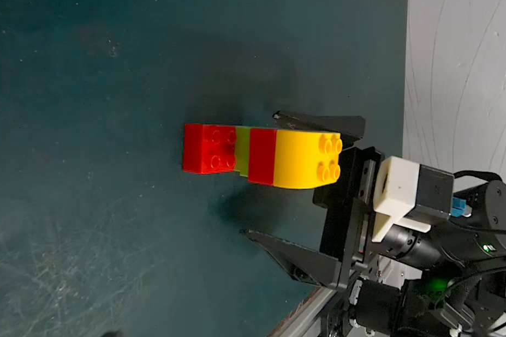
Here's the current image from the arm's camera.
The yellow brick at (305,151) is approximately 1.2 in in width.
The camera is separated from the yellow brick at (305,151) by 8.4 in.
